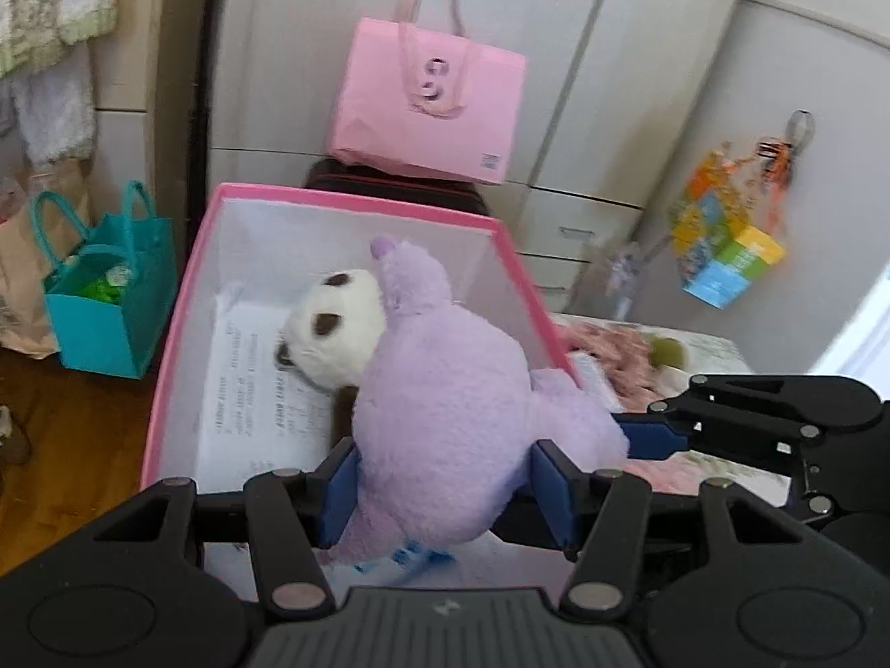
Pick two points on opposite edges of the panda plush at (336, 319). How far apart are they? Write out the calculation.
Real size: about 8.0 cm
Endpoints: (309, 379), (360, 269)
Size in the image = sqrt((360 - 309)^2 + (379 - 269)^2) = 121 px
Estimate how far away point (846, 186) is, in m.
0.650
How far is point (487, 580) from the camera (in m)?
0.269
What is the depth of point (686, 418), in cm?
17.6
